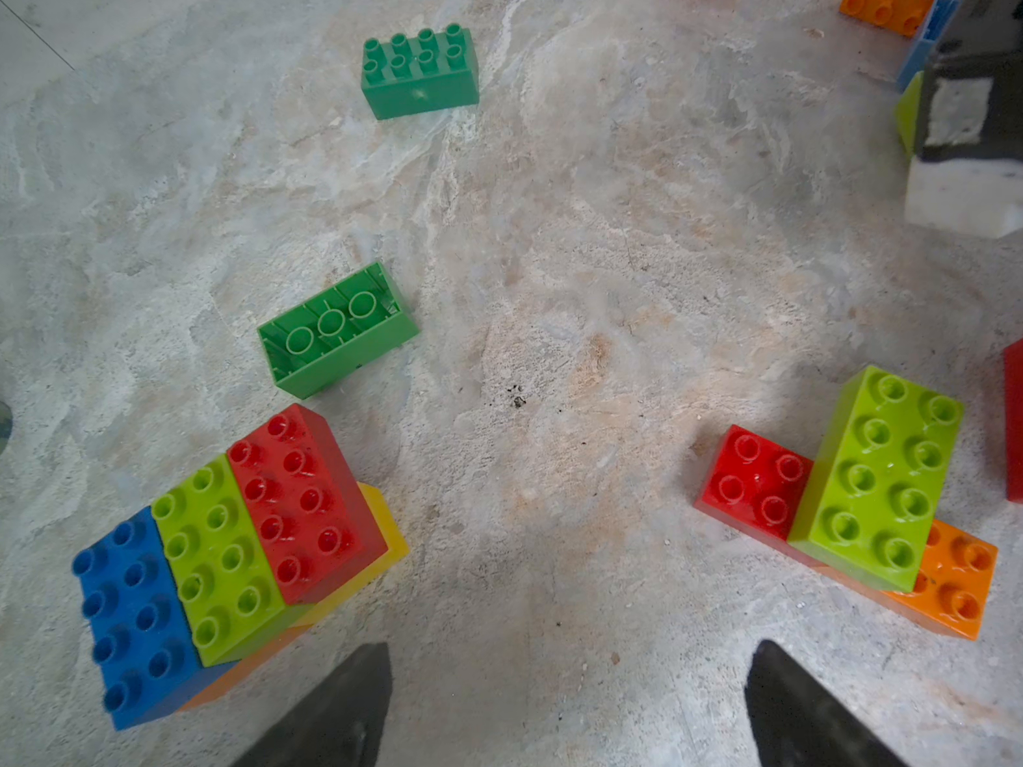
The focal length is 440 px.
Out of the tipped dark green brick at [336, 327] and the upright dark green brick at [419, 70], closest to the camera is the tipped dark green brick.
Measured along its longest side, the upright dark green brick at [419, 70] is about 6.4 cm.
distance from the two-layer block at [233, 546] to the upright dark green brick at [419, 70] is roughly 24.1 cm
The distance from the camera to the two-layer block is 15.1 cm.
